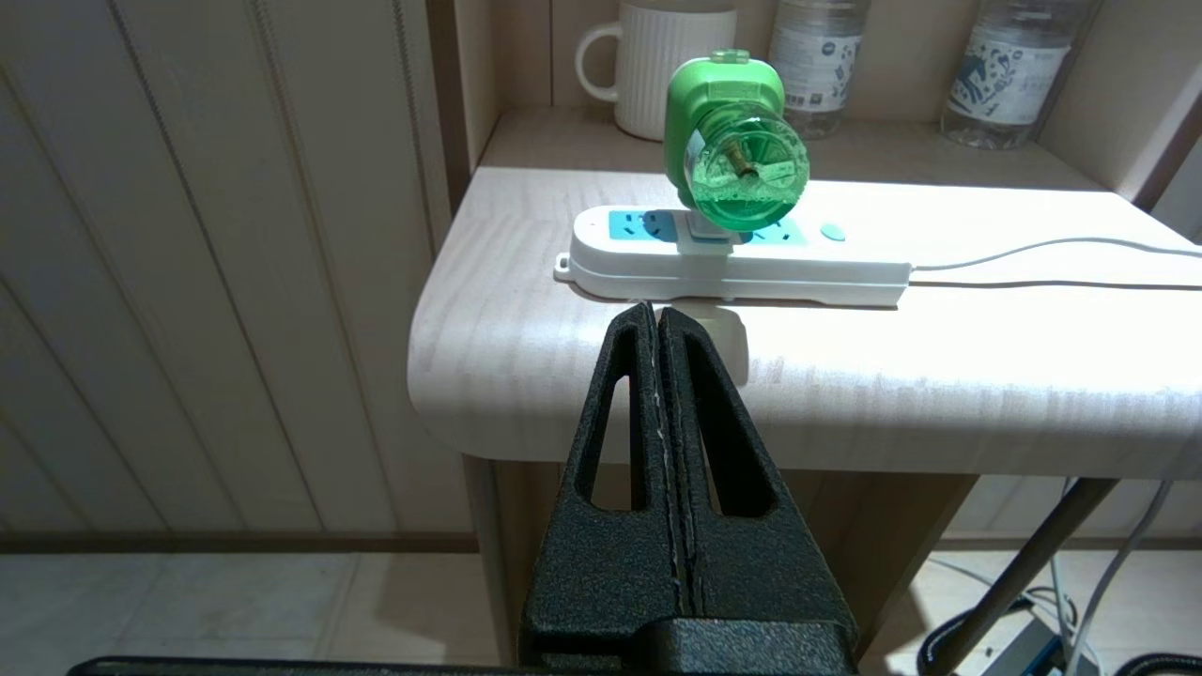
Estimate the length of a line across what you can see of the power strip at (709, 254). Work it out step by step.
Actual size: about 16.1 cm
Opposite edges: (570, 251), (907, 260)
Size in pixels = sqrt((907 - 570)^2 + (260 - 251)^2) = 337 px
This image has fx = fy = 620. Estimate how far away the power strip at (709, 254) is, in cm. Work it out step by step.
Depth = focal length * actual size / size in pixels = 620 * 16.1 / 337 = 29.6 cm
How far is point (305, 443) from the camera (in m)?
0.840
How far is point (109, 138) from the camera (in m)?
0.587
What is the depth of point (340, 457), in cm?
86.0
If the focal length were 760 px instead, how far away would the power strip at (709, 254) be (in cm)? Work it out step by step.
Depth = focal length * actual size / size in pixels = 760 * 16.1 / 337 = 36.3 cm
